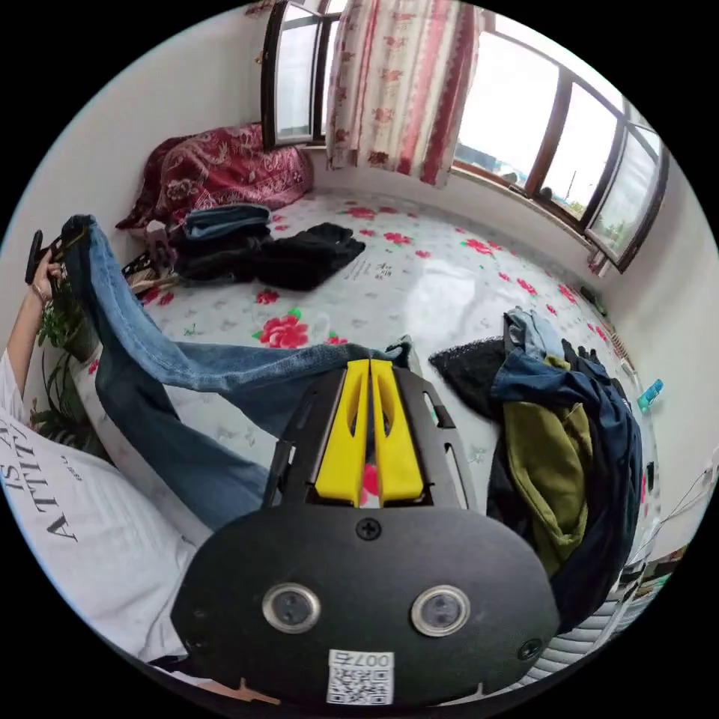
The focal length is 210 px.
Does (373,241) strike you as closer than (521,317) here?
No

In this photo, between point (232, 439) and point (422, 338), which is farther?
point (422, 338)

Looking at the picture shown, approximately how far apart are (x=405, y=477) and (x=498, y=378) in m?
0.582

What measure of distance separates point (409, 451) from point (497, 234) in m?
1.917

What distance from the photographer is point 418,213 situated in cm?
121.4

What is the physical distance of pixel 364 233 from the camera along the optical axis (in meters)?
0.959

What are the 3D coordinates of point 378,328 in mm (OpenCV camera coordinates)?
(52, -119, 625)

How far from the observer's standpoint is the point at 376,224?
40.88 inches

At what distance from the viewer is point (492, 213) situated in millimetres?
1162

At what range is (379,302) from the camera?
68.7 centimetres

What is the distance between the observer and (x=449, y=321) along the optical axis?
67.1 cm

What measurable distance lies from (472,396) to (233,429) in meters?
0.607

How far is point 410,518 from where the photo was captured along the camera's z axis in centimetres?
4.6

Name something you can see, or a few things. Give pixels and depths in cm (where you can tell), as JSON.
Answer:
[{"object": "mattress", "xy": [426, 277], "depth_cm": 79.7}, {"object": "jeans", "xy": [195, 366]}]

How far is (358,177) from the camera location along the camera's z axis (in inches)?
48.21

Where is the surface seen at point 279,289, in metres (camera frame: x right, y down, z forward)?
(-0.292, -0.279, 0.688)

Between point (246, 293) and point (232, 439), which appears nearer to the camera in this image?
point (232, 439)

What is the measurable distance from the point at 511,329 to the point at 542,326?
14.8 centimetres
